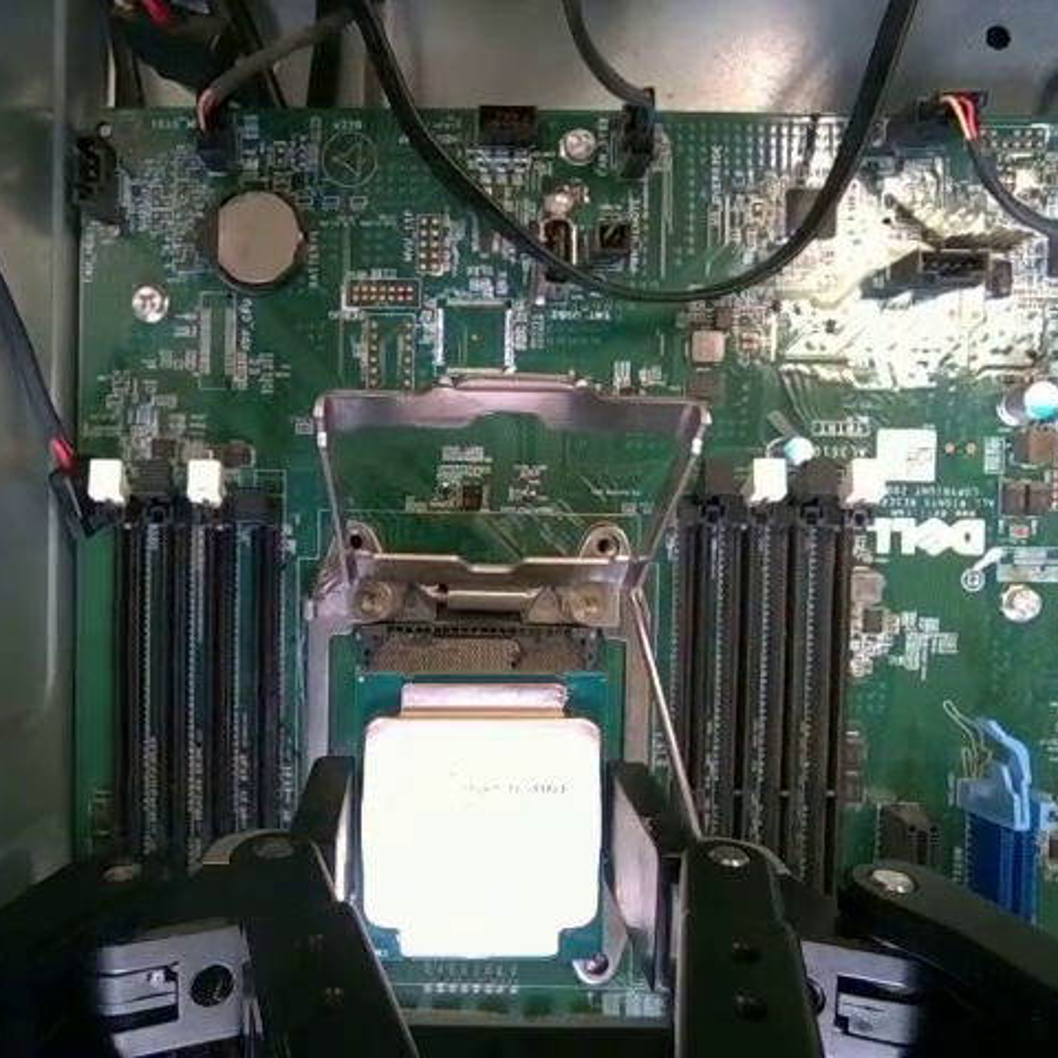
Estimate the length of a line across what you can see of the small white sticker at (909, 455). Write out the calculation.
Actual size ≈ 1.3 cm
Endpoints: (876, 455), (935, 455)
Size in pixels = 935 - 876 = 59 px
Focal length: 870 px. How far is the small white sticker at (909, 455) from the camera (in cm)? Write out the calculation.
Distance from the camera = focal length * actual size / size in pixels = 870 * 1.3 / 59 = 19.2 cm
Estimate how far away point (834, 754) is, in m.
0.192
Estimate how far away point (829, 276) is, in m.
0.192
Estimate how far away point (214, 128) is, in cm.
17.8
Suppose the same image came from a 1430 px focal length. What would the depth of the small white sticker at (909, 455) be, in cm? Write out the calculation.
Distance from the camera = focal length * actual size / size in pixels = 1430 * 1.3 / 59 = 31.5 cm
